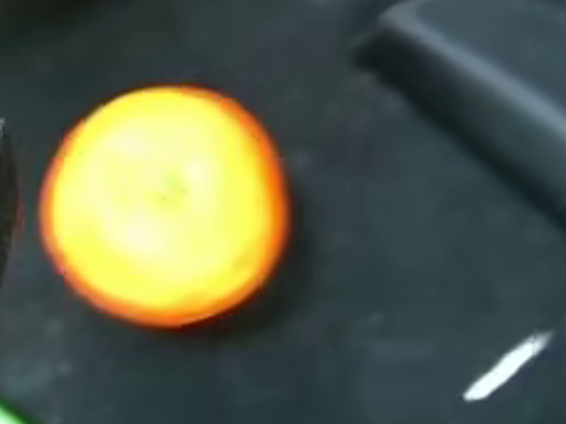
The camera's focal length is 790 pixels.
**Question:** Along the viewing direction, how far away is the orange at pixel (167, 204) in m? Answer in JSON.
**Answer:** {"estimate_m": 0.230}

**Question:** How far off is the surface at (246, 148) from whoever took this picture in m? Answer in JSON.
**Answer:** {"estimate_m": 0.243}

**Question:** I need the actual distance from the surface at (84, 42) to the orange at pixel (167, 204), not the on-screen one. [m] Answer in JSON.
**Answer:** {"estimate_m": 0.094}

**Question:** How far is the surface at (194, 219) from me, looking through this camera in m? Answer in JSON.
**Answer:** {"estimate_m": 0.231}

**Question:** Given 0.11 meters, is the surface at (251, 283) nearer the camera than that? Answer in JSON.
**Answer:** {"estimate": false}

